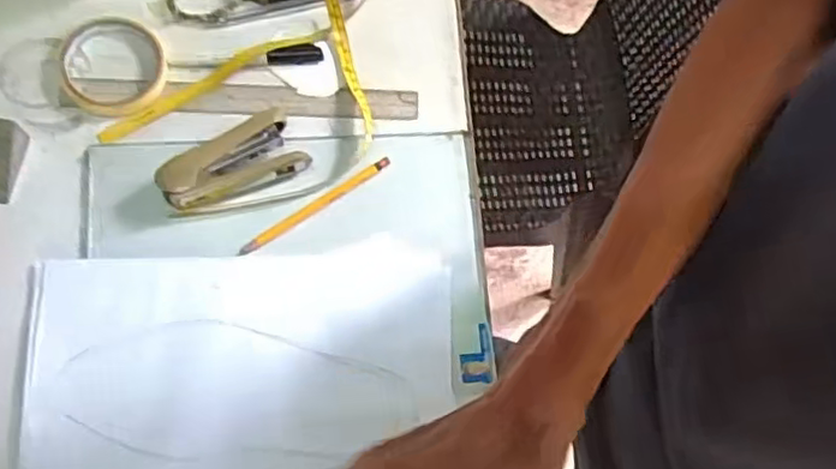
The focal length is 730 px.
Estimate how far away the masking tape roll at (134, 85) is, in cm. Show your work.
Opposite edges: (57, 68), (168, 68)
True size parallel to the image plane: about 9.3 cm
Size in pixels = 168 - 57 = 111 px
Depth = focal length * true size / size in pixels = 730 * 9.3 / 111 = 61.2 cm
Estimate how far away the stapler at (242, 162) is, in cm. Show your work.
Opposite edges: (157, 187), (286, 121)
True size parallel to the image plane: about 11.8 cm
Size in pixels = sqrt((286 - 157)^2 + (187 - 121)^2) = 145 px
Depth = focal length * true size / size in pixels = 730 * 11.8 / 145 = 59.4 cm
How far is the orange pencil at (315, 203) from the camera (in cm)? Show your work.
Opposite edges: (240, 254), (389, 159)
True size parallel to the image plane: about 14.8 cm
Size in pixels = sqrt((389 - 240)^2 + (254 - 159)^2) = 177 px
Depth = focal length * true size / size in pixels = 730 * 14.8 / 177 = 61.0 cm
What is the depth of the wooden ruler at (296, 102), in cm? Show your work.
Opposite edges: (185, 106), (417, 114)
True size parallel to the image plane: about 20.1 cm
Size in pixels = sqrt((417 - 185)^2 + (114 - 106)^2) = 232 px
Depth = focal length * true size / size in pixels = 730 * 20.1 / 232 = 63.2 cm
